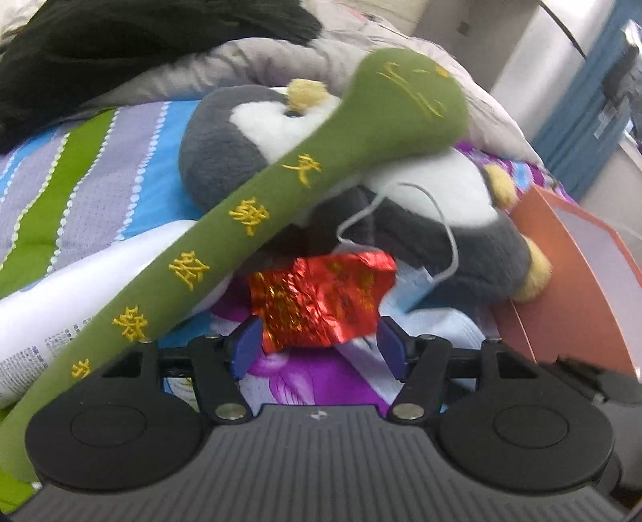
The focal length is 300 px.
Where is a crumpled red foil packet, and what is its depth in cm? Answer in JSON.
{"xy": [321, 299], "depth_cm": 17.8}
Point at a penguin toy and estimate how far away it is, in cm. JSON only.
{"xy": [462, 225], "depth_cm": 18.5}
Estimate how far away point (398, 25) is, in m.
1.352
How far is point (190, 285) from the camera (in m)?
0.124
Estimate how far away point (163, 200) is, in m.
0.223
